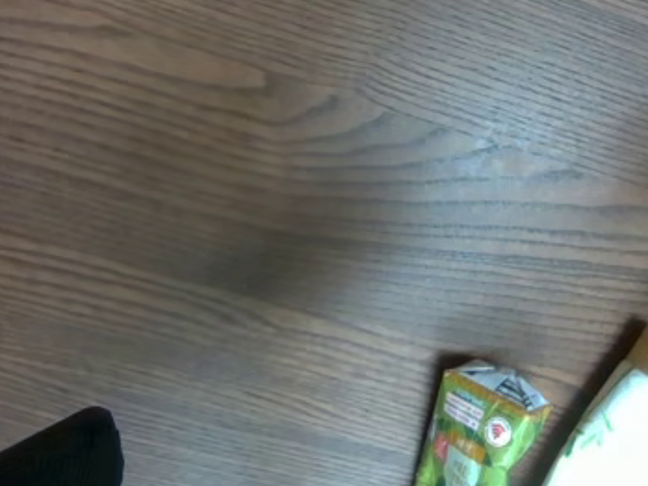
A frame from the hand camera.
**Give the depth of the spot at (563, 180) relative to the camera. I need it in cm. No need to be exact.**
34 centimetres

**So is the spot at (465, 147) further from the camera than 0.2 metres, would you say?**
Yep

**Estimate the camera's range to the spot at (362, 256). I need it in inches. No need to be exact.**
14 inches

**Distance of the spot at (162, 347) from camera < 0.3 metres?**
Nope

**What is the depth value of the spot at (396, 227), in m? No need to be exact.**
0.35 metres

